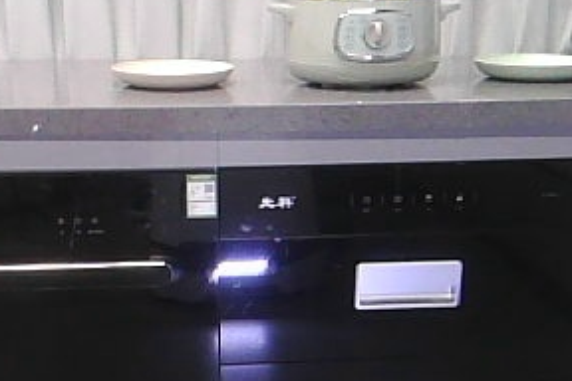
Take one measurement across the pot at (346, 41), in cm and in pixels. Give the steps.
Real span ≈ 24.4 cm
Endpoints: (288, 43), (439, 38)
Span in pixels = √((439 − 288)² + (43 − 38)²) = 151 px
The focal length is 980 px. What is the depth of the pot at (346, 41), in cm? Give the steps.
Depth = focal length × real span ÷ span in pixels = 980 × 24.4 ÷ 151 = 158.4 cm
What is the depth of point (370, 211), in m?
1.462
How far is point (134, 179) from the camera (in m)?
1.397
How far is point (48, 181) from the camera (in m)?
1.387
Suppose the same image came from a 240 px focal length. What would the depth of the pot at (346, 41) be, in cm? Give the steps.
Depth = focal length × real span ÷ span in pixels = 240 × 24.4 ÷ 151 = 38.8 cm
